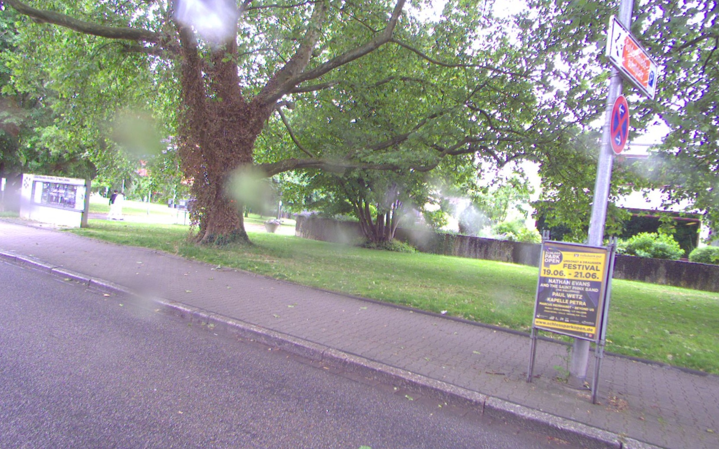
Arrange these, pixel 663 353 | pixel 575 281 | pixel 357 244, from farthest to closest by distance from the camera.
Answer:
pixel 357 244, pixel 663 353, pixel 575 281

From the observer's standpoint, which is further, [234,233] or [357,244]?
[357,244]

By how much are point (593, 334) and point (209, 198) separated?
38.6 ft

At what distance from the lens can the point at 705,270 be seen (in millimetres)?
21277

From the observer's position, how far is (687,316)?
1047cm

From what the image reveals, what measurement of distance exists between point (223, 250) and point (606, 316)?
419 inches

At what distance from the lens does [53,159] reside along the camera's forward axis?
93.2 feet

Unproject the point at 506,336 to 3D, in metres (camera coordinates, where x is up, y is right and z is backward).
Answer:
(-1.69, 2.31, -6.77)

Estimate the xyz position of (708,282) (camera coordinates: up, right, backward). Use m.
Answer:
(-2.74, 17.04, -21.17)

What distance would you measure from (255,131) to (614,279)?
11.4 metres

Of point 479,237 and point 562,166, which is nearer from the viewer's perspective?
point 562,166

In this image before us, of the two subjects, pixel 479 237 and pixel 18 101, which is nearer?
pixel 479 237

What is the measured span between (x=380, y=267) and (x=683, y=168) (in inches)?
371

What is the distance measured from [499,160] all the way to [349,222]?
569 inches

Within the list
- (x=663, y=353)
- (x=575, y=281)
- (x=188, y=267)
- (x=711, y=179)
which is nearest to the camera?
(x=575, y=281)

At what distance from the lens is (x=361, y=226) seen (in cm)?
2746

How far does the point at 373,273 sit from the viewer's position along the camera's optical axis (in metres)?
12.3

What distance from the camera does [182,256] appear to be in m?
11.5

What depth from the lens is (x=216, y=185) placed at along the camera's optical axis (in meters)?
13.3

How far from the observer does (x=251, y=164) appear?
1391cm

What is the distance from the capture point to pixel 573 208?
1783 cm

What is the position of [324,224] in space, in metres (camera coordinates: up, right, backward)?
(-0.01, -2.35, -29.72)

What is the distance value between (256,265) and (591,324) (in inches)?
322
